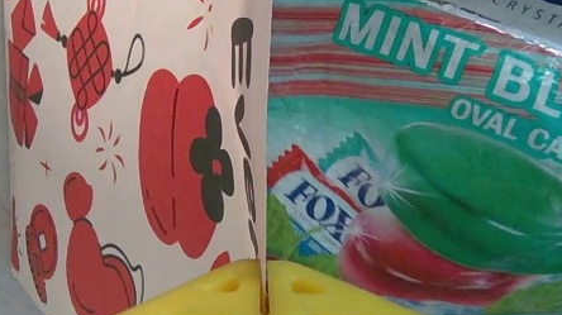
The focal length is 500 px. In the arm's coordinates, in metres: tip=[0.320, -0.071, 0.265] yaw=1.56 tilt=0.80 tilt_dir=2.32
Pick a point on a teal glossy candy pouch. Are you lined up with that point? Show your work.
Teal glossy candy pouch: pixel (472, 79)
Going straight down, the gripper lands at: (16, 186)
Offset right in the image ≈ 0.044 m
Offset up in the image ≈ 0.039 m
Image right, in the arm's axes = (cos(yaw), sin(yaw)) = (cos(1.56), sin(1.56)) = (0.011, 1.000)
Image up, in the arm's axes = (-sin(yaw), cos(yaw)) = (-1.000, 0.011)
Move = offset right × image right + offset up × image up = 0.044 × (0.011, 1.000) + 0.039 × (-1.000, 0.011) = (-0.039, 0.044) m
Goal = tip + move = (0.320, -0.071) + (-0.039, 0.044) = (0.281, -0.027) m
Length of the move = √((-0.039)² + 0.044²) = 0.059 m
Lined up (within 0.02 m)? 0.059 ≥ 0.02, so no
